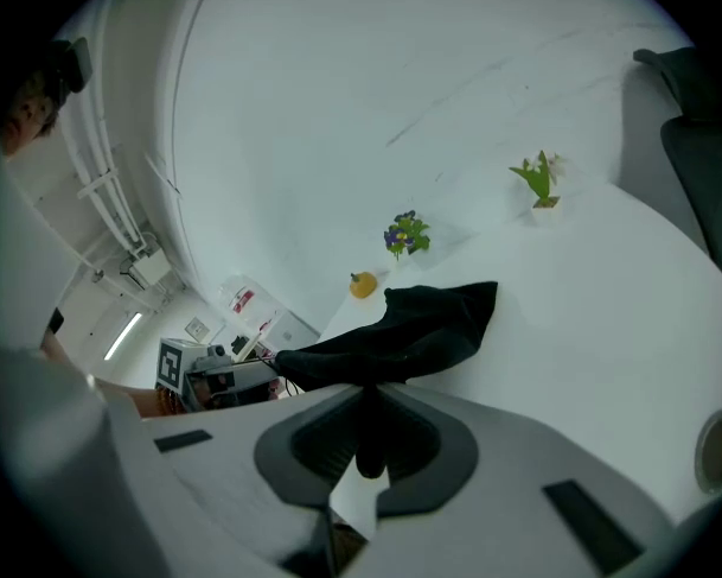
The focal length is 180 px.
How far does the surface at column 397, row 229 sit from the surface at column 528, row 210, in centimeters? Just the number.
32
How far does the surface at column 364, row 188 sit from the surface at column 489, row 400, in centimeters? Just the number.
53
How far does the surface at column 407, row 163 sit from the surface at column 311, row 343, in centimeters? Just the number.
137
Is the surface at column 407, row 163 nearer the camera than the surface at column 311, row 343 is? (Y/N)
Y
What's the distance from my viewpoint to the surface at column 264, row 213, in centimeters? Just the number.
71
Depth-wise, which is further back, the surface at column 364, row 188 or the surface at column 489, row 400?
surface at column 364, row 188
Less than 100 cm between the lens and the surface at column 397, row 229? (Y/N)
Y
